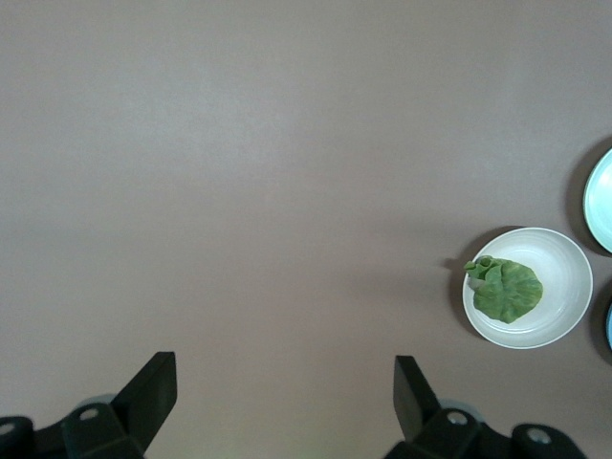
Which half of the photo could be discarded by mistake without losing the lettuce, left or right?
left
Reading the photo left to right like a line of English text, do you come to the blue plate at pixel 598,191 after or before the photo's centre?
after
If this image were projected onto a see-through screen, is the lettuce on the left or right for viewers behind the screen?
left
